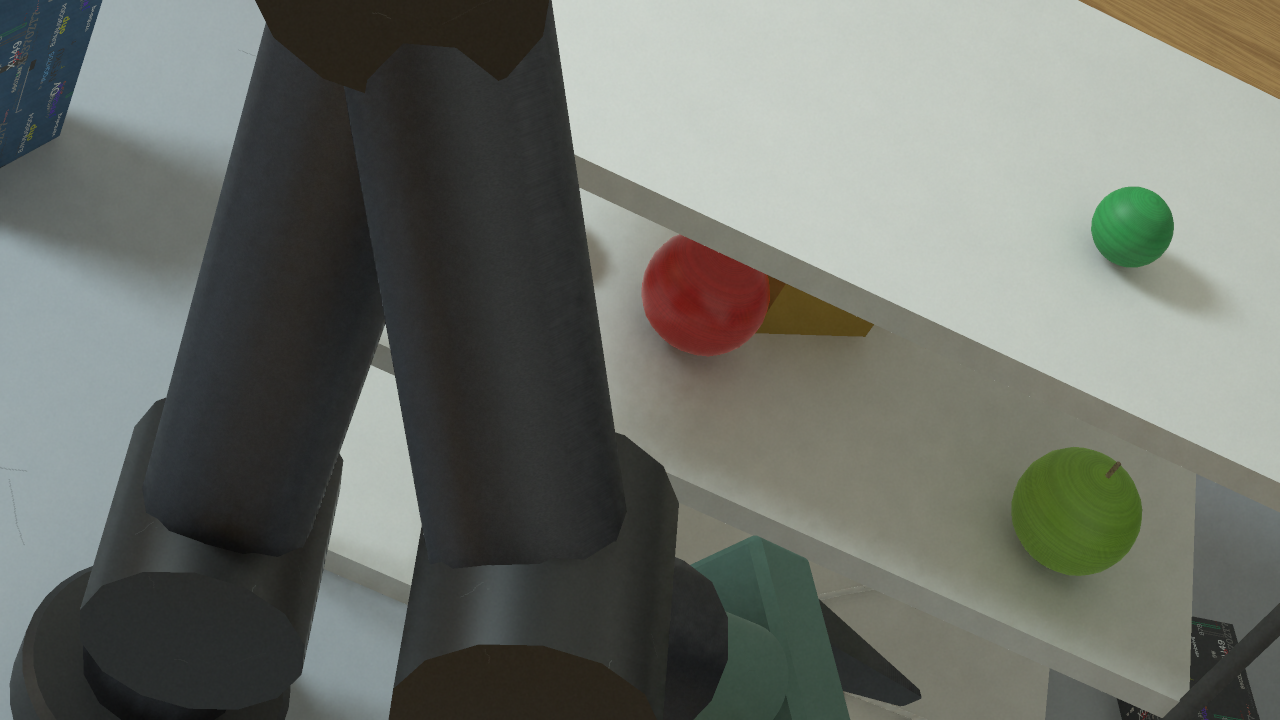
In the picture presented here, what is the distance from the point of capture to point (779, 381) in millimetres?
1136

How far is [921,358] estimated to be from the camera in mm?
1189

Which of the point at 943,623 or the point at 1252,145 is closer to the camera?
the point at 1252,145

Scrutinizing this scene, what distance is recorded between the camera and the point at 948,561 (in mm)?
1102

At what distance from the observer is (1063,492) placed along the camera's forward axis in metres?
1.091

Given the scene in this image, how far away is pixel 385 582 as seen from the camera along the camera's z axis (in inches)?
45.60

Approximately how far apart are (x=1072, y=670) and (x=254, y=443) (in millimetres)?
430

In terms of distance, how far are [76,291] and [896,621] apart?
470mm

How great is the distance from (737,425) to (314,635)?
23.0 centimetres

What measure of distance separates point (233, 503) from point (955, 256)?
1.071 ft

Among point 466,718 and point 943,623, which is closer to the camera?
point 466,718

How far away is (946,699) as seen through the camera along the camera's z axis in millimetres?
1249

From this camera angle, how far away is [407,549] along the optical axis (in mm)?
1170

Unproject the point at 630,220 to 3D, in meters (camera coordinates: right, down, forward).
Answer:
(-0.005, -0.070, 1.168)

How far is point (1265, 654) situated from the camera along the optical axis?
139.6 centimetres

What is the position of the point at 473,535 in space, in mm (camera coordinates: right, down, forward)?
(-55, 58, 777)

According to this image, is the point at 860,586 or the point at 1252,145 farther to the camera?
the point at 860,586

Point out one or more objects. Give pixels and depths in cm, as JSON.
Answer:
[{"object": "ball", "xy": [1132, 226], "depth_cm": 102.6}]
